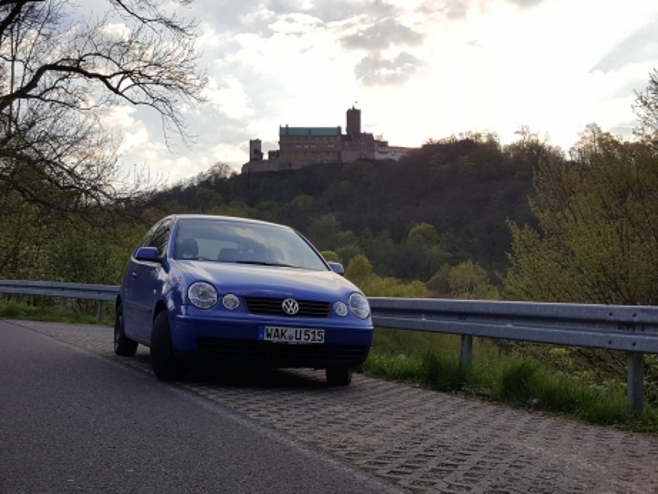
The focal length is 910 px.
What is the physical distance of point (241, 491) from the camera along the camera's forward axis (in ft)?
13.1

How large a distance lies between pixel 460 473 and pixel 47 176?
21.7 meters

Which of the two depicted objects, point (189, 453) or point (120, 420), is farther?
point (120, 420)

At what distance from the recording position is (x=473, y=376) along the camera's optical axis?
8.47 meters

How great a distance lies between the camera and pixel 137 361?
9.79m

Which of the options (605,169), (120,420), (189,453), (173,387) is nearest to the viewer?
(189,453)

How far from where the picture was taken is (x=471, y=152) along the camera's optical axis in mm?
72863

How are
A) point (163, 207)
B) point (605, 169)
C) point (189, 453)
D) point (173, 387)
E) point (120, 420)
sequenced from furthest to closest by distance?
point (163, 207), point (605, 169), point (173, 387), point (120, 420), point (189, 453)

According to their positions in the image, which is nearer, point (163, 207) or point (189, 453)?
point (189, 453)

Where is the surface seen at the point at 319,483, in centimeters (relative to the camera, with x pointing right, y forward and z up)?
(-5, 424, -111)

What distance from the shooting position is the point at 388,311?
10150mm

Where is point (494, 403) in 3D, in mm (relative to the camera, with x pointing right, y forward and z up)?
(1401, 7648, -1324)

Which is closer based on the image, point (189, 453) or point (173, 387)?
point (189, 453)

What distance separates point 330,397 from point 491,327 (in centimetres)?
182

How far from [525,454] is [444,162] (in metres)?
72.5

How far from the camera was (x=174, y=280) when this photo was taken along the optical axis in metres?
8.07

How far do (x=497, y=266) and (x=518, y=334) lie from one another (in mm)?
15048

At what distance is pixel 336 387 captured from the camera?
822cm

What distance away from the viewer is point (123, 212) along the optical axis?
24096 mm

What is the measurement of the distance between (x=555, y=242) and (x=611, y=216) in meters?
2.37

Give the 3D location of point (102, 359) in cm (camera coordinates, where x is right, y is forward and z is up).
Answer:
(-249, 988, -123)

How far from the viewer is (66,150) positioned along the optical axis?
24396 millimetres

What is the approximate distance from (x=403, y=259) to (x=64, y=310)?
49.2m
